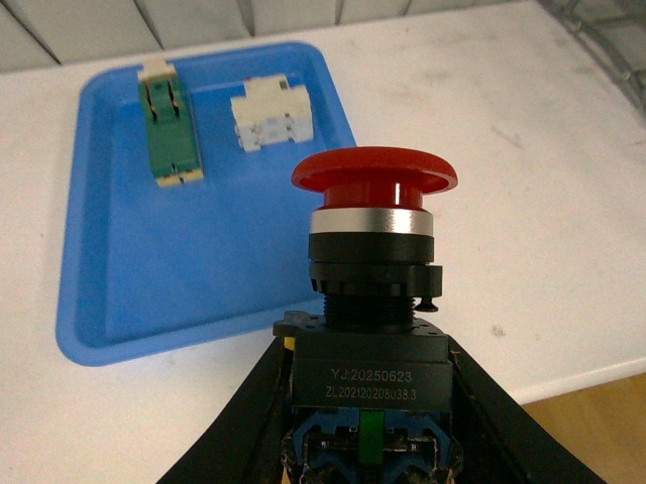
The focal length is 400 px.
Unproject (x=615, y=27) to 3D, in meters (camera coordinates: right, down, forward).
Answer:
(0.357, -0.269, 0.488)

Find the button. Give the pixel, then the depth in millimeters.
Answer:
[372, 273], 80 millimeters

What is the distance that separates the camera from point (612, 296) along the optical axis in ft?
1.119

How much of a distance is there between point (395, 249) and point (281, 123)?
33.8cm

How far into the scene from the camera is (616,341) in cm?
32.1

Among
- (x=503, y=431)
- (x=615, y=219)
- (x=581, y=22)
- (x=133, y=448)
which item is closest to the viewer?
(x=503, y=431)

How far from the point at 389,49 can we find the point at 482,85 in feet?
0.404

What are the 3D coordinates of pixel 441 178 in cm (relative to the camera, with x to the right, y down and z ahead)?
(2.5, -1.5, 8.6)

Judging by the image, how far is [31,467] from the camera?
276 millimetres

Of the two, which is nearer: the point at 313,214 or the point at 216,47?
the point at 313,214

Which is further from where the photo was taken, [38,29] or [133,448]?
[38,29]

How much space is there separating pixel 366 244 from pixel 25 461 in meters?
0.327

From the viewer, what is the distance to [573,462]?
62mm

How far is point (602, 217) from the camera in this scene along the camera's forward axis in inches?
15.06

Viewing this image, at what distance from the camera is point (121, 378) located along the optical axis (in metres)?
0.303

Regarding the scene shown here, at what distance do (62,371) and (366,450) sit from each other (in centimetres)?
31.5

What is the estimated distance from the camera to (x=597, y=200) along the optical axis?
39.3 cm

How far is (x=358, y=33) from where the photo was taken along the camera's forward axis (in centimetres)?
51.5
